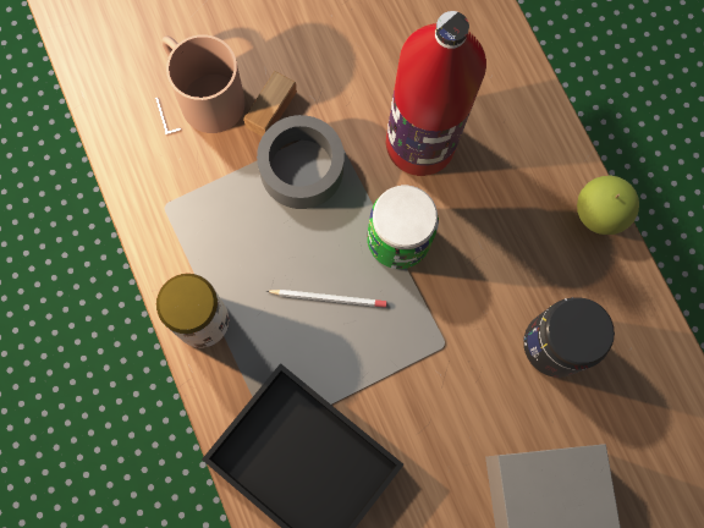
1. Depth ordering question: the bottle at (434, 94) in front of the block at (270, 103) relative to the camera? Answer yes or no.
yes
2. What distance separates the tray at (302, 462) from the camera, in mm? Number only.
1054
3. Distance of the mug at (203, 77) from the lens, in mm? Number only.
1157
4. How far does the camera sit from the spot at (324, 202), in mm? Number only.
1125
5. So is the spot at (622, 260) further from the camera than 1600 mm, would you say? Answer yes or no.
no
